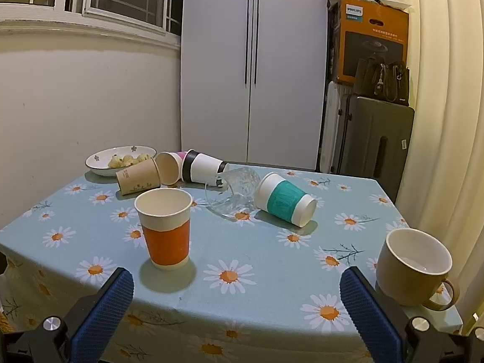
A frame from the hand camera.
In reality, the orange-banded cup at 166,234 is 2.2 in wide.
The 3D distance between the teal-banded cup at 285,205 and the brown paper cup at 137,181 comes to 11.8 in.
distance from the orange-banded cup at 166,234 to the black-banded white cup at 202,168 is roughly 10.9 in
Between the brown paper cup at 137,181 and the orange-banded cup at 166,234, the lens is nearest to the orange-banded cup.
